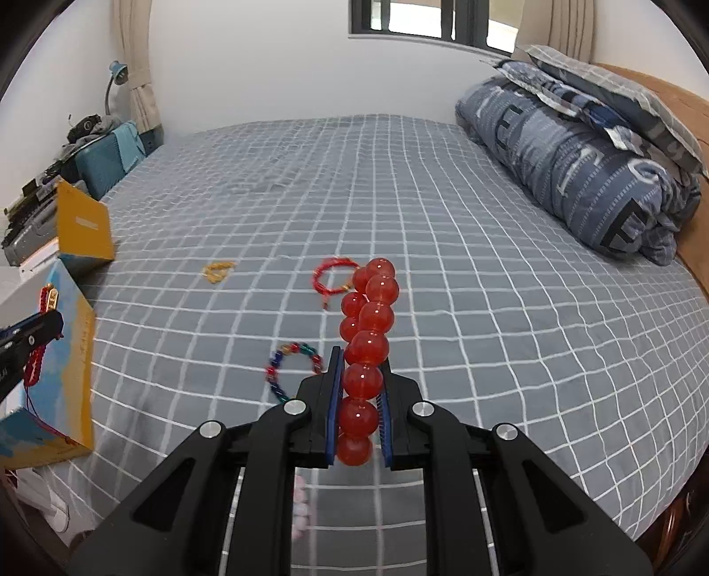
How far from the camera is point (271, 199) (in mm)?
547

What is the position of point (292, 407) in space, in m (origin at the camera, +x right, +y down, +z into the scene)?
(-0.020, 0.034, 0.071)

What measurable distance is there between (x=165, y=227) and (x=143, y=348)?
0.34 meters

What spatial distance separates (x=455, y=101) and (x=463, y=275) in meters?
0.99

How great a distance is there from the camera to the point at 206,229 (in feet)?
1.49

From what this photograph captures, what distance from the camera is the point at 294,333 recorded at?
28.2 cm

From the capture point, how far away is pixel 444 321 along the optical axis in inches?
11.75

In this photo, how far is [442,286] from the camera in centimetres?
34.2

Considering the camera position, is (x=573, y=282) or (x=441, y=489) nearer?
(x=441, y=489)

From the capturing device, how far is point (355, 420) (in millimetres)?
84

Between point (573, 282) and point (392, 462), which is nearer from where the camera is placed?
point (392, 462)

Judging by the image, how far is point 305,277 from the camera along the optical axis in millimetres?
350

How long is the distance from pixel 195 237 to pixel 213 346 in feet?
0.90

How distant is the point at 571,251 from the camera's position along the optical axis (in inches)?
16.30

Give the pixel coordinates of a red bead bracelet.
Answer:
(368, 341)

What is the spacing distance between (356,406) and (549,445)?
235 mm

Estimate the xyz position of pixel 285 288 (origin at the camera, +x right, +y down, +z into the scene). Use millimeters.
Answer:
(-96, 0, 334)

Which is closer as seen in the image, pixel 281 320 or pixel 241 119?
pixel 281 320
